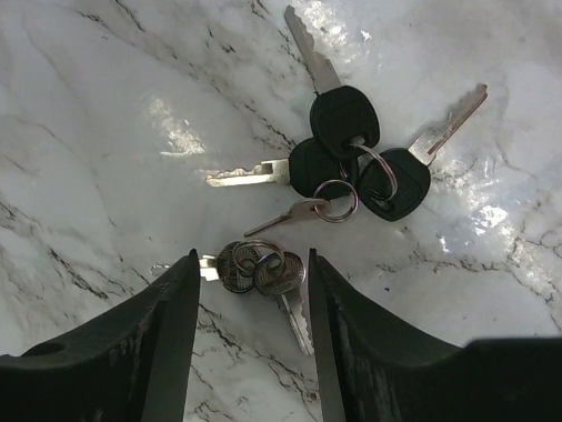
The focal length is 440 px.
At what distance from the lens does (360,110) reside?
0.471 ft

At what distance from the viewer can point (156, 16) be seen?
0.150m

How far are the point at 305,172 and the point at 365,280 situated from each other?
4.7 centimetres

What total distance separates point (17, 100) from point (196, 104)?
0.071 metres

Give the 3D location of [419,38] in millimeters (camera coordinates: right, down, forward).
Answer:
(45, -57, 143)

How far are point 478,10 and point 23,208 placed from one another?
18.2cm

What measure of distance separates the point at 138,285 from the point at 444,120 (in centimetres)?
13.1

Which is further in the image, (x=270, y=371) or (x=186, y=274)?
(x=270, y=371)

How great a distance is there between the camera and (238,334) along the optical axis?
0.175 meters

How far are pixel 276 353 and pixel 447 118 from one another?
109 millimetres

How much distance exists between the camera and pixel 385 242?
6.27 inches

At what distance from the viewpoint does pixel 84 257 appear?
0.175 meters

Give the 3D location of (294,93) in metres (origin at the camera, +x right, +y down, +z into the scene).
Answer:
(0.005, -0.041, 0.151)

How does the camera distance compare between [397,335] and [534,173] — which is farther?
[534,173]

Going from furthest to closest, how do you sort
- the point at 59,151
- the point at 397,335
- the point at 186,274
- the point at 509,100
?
the point at 59,151, the point at 509,100, the point at 186,274, the point at 397,335

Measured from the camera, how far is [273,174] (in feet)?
0.515

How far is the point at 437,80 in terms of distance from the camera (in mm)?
145

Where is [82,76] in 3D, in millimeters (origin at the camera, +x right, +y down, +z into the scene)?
(-73, -50, 158)

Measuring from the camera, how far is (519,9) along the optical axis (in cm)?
13.8

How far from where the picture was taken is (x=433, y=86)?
14.5 centimetres

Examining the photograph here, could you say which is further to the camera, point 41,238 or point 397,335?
point 41,238

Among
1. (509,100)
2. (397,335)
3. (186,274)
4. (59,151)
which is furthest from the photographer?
(59,151)

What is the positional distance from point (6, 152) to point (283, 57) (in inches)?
4.54
